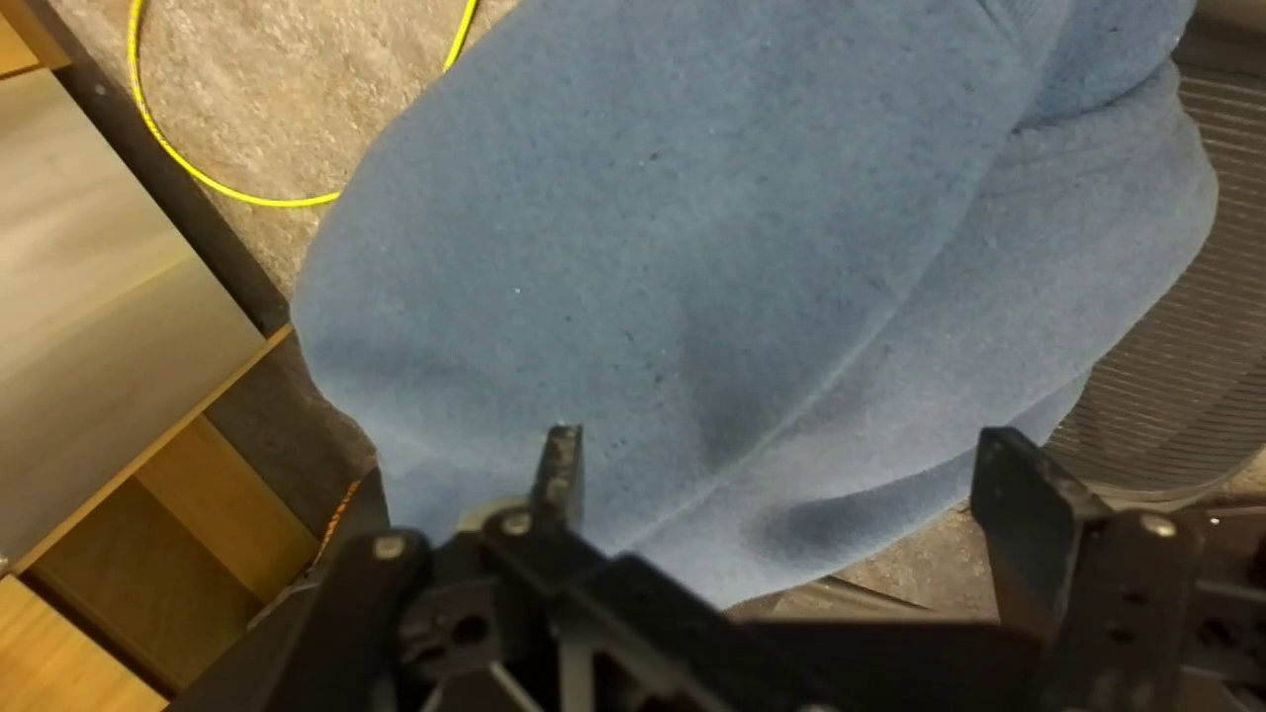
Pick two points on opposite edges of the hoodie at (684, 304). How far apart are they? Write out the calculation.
True size: about 30.4 cm
Endpoints: (292, 304), (1153, 304)
Apparent size = 1153 - 292 = 861 px
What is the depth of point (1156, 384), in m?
0.737
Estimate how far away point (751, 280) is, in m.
0.173
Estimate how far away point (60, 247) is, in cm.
116.4
